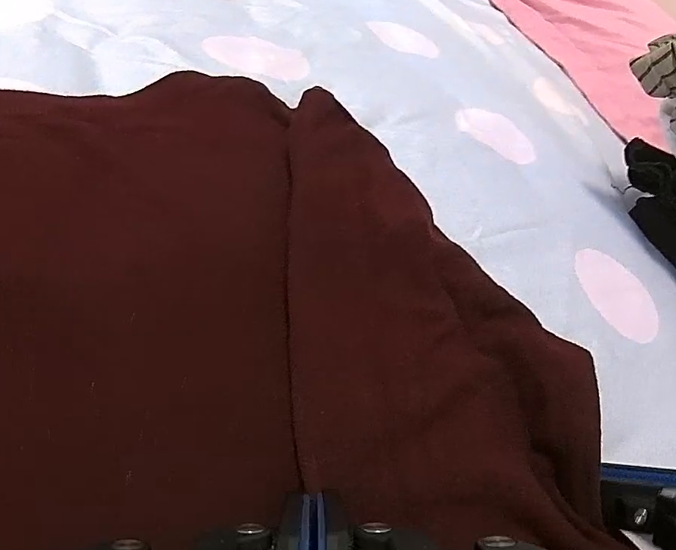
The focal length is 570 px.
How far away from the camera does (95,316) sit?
16.7cm

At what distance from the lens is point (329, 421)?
170 mm

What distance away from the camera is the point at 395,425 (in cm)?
17.6

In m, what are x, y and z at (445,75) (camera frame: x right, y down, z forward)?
(0.090, -0.171, 0.453)

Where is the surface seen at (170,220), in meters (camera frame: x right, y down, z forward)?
(-0.063, -0.022, 0.208)

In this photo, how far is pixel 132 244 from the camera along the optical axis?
0.636 ft

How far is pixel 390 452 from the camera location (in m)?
0.170

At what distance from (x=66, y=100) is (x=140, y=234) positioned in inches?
4.21

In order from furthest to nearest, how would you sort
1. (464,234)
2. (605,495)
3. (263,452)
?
1. (464,234)
2. (605,495)
3. (263,452)

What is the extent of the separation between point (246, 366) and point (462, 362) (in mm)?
82

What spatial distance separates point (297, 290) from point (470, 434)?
3.11 inches

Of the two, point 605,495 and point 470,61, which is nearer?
point 605,495

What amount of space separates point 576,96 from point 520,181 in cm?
32.3

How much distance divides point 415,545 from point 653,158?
416 mm

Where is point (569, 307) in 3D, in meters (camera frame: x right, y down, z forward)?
(0.123, 0.014, 0.283)

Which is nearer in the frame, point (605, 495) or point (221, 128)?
point (605, 495)

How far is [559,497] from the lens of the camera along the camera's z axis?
181mm

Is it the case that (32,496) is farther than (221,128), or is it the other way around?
(221,128)

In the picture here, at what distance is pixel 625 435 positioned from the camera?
0.765 feet

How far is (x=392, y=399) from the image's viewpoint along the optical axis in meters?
0.183

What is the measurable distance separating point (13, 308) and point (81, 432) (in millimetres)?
49

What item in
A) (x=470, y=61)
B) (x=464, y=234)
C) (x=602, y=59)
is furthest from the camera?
(x=602, y=59)

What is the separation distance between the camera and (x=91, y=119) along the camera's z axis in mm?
239
